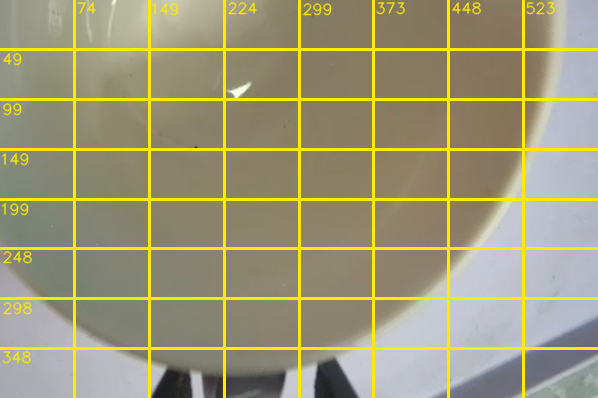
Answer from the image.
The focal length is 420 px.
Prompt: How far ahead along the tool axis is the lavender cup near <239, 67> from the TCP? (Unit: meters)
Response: 0.065 m

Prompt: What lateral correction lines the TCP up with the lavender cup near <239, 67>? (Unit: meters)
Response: Left 0.003 m

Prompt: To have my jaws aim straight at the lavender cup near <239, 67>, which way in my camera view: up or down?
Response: Up

